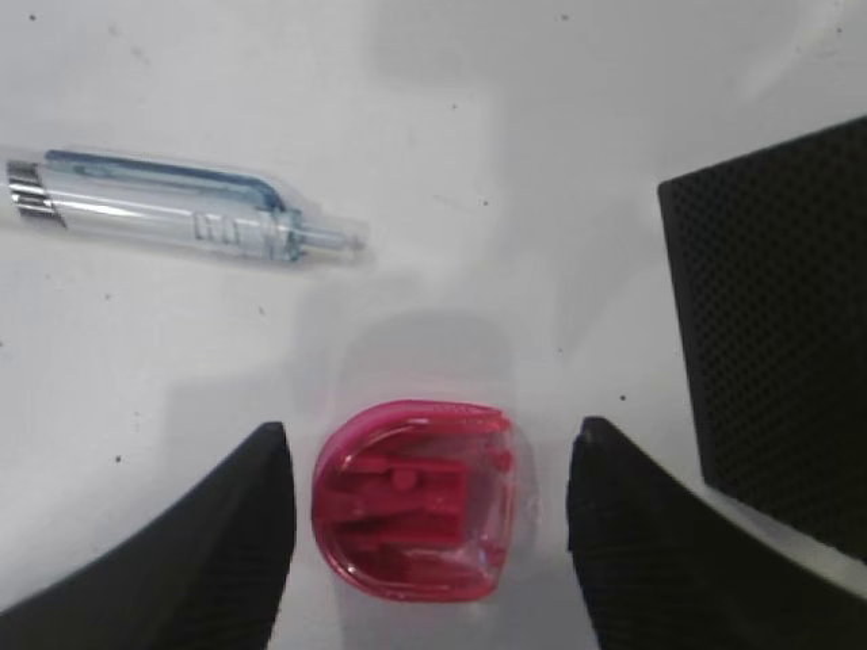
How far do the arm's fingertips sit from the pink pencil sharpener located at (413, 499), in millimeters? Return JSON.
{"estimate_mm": 16}

